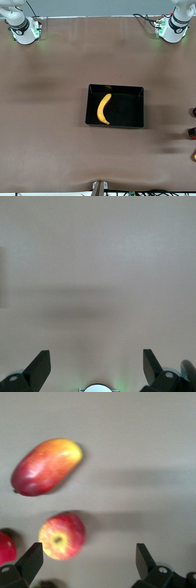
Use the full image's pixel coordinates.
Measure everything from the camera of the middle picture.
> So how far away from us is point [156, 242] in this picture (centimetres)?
57.4 cm.
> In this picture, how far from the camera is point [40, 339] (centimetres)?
70.5 cm.
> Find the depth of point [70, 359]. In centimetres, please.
70.9 cm.
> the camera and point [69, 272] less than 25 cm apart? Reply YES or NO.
NO.
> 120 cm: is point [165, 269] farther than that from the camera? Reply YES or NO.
NO.
